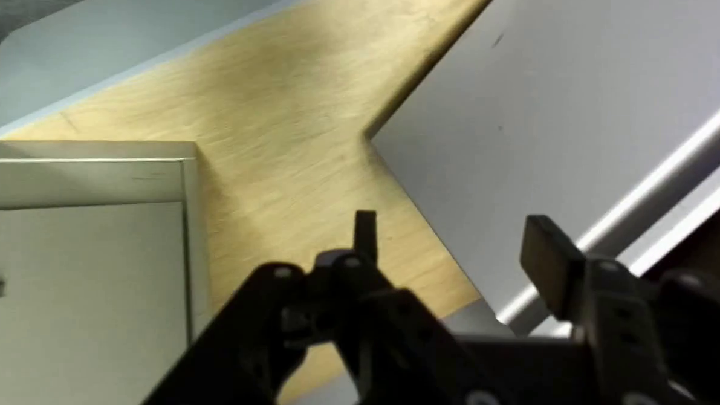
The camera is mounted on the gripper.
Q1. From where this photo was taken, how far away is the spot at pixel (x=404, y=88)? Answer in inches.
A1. 21.7 inches

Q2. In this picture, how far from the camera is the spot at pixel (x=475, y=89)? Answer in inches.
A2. 16.5 inches

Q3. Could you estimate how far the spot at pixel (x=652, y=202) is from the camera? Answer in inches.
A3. 10.6 inches

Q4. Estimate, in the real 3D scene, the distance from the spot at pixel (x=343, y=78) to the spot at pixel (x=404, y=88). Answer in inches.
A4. 3.2 inches

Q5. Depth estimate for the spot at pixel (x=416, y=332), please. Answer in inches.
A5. 3.5 inches

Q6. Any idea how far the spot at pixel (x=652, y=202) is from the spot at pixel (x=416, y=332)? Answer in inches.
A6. 9.7 inches

